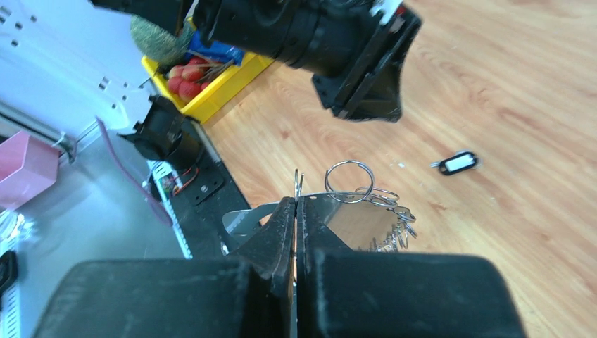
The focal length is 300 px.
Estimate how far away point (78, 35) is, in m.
0.603
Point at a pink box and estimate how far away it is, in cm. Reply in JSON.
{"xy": [27, 156], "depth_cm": 64.2}
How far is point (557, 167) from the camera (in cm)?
35.3
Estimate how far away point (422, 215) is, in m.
0.383
